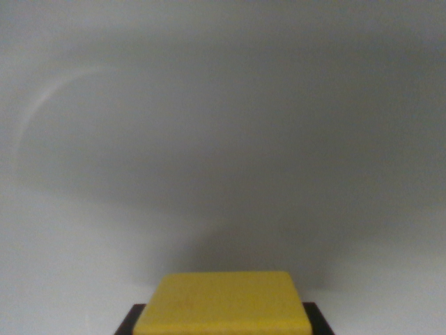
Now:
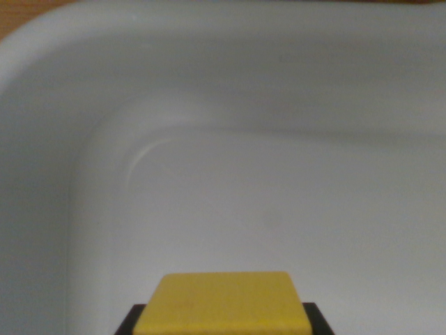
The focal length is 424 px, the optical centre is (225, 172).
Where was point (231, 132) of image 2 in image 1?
[218, 55]
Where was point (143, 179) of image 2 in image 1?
[47, 146]
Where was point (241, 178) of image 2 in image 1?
[237, 145]
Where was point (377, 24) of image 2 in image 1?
out of view
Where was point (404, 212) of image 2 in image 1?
out of view
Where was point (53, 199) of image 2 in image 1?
out of view
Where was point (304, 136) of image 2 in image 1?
[364, 61]
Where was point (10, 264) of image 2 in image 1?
out of view
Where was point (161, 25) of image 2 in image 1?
out of view
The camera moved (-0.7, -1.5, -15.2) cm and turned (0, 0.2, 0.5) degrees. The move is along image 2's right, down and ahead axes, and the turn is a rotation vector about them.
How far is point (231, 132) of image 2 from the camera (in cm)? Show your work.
Match in image 1: (218, 55)
Lens distortion: small
Corrected for the turn = (218, 55) rotated by (0, -0.2, -0.5) degrees = (215, 55)
Shift in y = 55 - 132 = -77 px
Pixels from centre = 55 - 172 = -117 px
Depth = (focal length * move down - pixels from centre * move ahead) / shift = (424 * (-1.5) - (-117) * (-15.2)) / (-77) = (-636 - 1778.4) / (-77) = -2414.4 / (-77) = 31.4 cm
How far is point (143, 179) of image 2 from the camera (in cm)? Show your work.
Match in image 1: (47, 146)
Lens distortion: small
Corrected for the turn = (47, 146) rotated by (0, -0.2, -0.5) degrees = (45, 148)
Shift in x = 45 - 143 = -98 px
Pixels from centre = 45 - 225 = -180 px
Depth = (focal length * move right - pixels from centre * move ahead) / shift = (424 * (-0.7) - (-180) * (-15.2)) / (-98) = (-296.8 - 2736) / (-98) = -3032.8 / (-98) = 30.9 cm
